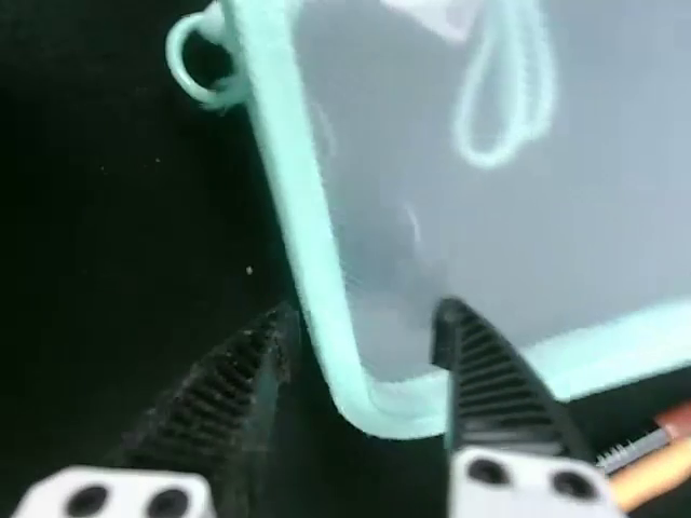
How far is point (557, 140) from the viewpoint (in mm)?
150

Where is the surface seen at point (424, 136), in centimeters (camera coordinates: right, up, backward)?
(2.5, 3.4, -14.2)

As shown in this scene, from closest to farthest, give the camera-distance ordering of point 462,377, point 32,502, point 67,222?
point 32,502, point 462,377, point 67,222

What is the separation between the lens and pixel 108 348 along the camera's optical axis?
14.4cm

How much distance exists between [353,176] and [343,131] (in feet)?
0.042

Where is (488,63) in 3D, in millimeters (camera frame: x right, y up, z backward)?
(43, 55, -142)

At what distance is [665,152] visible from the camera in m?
0.161

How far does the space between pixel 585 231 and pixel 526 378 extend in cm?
7.8

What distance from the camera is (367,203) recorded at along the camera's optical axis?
0.469 feet

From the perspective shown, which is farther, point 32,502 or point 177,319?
point 177,319

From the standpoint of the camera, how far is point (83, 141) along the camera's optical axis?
136mm

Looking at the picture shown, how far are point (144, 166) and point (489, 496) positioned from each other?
11.8 cm

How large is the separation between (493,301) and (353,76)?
0.080 meters

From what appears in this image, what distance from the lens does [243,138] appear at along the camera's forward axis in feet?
0.466

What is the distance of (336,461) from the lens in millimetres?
158

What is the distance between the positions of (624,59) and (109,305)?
17.4cm

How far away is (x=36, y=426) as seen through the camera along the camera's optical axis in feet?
0.471

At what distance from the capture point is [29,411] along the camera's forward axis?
5.62 inches

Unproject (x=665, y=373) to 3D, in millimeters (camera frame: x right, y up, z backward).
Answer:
(114, -43, -172)

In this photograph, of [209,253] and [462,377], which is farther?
[209,253]

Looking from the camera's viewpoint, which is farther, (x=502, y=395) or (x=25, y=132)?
(x=25, y=132)

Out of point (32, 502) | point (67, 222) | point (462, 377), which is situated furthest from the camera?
point (67, 222)

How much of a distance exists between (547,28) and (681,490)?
0.171 metres
